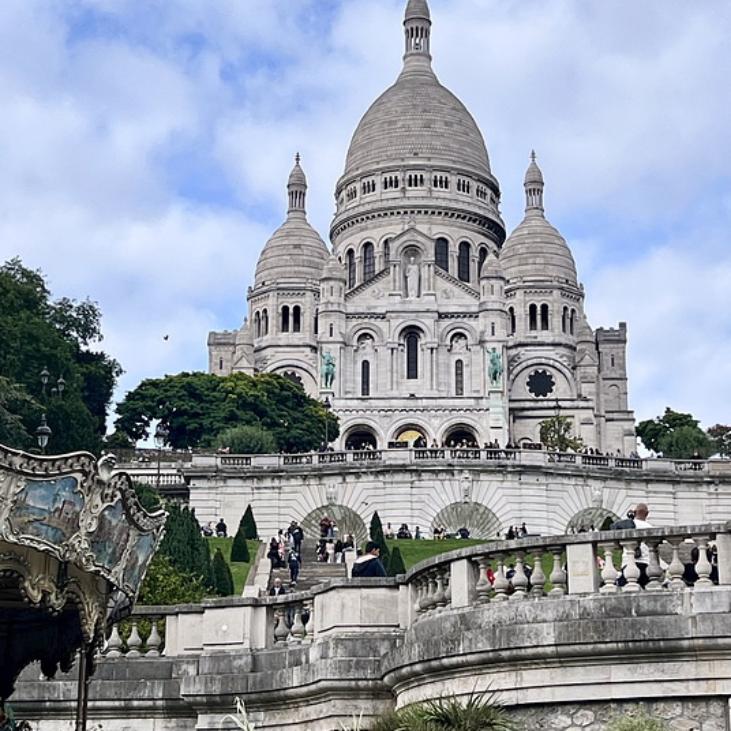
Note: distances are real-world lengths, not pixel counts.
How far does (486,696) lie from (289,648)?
3.31 m

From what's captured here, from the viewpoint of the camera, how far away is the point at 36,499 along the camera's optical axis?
46.1 ft

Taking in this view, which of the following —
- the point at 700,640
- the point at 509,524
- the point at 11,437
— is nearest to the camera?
the point at 700,640

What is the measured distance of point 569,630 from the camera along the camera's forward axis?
13855 mm

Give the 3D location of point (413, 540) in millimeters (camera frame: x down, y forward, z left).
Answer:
(5220, 50889, -1442)

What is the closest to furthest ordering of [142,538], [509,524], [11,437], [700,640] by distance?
[700,640] → [142,538] → [11,437] → [509,524]

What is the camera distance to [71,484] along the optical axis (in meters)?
14.3

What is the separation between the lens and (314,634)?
17.1m

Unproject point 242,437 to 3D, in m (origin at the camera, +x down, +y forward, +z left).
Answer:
(3.30, 78.82, 5.69)

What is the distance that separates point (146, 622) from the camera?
21982mm

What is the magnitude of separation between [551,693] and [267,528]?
46.1 metres

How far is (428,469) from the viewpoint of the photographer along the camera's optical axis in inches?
2355

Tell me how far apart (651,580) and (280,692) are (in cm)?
453

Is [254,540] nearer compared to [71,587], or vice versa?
[71,587]

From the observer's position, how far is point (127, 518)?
1532 centimetres

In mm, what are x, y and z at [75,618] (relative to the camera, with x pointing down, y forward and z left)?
(2597, 17573, 2974)

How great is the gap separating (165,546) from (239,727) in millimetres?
21135

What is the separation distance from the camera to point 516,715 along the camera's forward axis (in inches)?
558

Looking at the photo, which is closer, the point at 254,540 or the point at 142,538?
the point at 142,538

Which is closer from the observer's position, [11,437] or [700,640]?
[700,640]

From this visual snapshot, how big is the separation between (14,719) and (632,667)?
738 centimetres

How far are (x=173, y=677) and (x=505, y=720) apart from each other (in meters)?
5.42

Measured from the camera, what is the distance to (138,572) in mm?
16171
